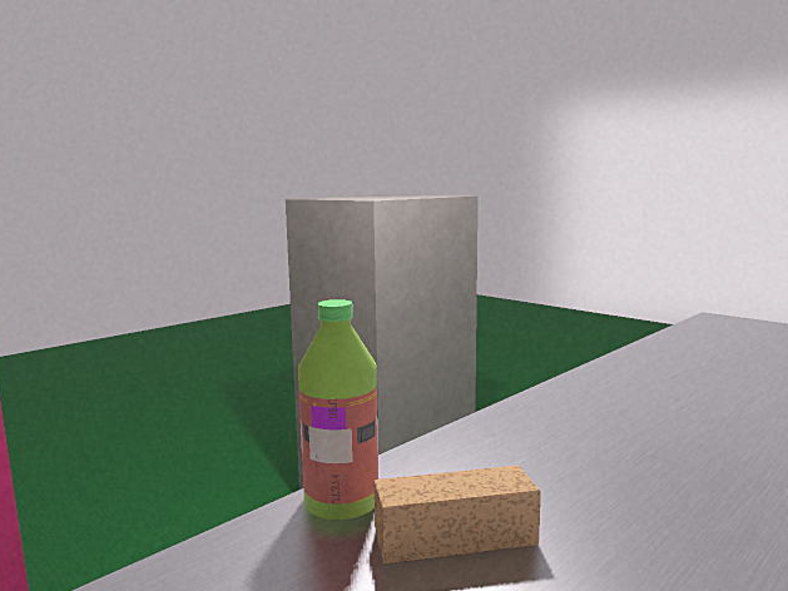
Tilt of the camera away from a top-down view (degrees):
79°
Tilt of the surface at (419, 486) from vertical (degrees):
90°
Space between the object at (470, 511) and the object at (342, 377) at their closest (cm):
2.8 centimetres
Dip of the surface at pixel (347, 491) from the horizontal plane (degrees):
90°
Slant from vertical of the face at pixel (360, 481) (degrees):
0°
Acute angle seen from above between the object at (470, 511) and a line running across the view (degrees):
11°
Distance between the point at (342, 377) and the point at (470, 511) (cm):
14.7 centimetres
